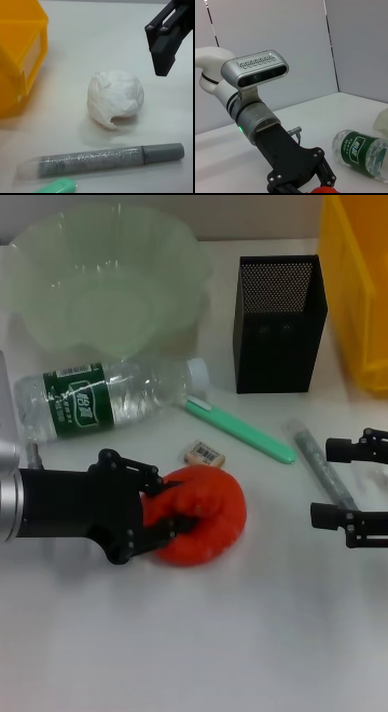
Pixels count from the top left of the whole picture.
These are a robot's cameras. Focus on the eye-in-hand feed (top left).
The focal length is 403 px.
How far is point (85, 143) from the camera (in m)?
0.35
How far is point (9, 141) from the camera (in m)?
0.35
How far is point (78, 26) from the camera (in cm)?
61.3
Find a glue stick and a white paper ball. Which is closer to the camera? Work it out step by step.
Glue stick: at (104, 161), depth ~ 30.8 cm
White paper ball: at (115, 99), depth ~ 34.5 cm
Depths: 30.8 < 34.5
Closer: glue stick
